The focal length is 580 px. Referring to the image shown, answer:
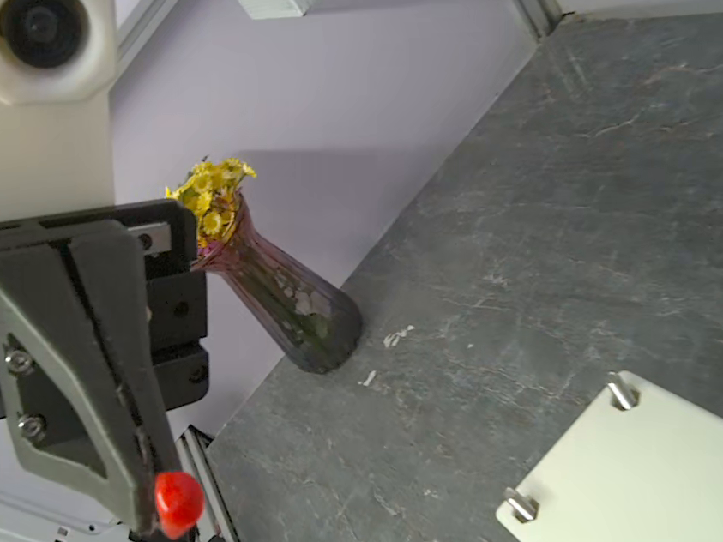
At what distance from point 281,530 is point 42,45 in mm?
560

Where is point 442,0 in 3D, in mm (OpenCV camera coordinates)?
(89, -309, 809)

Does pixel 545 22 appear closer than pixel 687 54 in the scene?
No

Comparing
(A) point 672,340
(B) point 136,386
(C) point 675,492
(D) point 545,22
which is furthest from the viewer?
(D) point 545,22

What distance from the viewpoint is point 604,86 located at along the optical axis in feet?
2.345

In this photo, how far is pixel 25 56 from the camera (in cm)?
11.3

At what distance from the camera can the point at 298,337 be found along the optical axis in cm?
66.2

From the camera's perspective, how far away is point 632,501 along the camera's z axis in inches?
12.37

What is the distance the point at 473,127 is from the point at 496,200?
0.500ft

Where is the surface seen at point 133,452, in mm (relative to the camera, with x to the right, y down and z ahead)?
(-51, 37, 118)

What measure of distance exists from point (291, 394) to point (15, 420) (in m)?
0.588

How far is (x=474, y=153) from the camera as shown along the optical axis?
2.584ft

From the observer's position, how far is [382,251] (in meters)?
0.781

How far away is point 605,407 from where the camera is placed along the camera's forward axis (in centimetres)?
35.5

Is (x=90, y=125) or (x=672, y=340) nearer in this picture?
(x=90, y=125)

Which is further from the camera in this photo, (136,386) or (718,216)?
(718,216)

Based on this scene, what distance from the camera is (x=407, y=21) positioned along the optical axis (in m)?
0.792

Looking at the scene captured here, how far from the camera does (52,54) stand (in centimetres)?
11.6

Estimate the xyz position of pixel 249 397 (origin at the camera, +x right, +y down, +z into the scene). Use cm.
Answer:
(-15.6, 16.2, 76.5)

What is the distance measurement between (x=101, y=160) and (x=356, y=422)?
20.21 inches

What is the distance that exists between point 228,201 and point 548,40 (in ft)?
1.578

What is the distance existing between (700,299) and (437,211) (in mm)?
325

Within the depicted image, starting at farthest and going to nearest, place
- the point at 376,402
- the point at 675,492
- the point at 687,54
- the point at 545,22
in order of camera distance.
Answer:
the point at 545,22
the point at 687,54
the point at 376,402
the point at 675,492
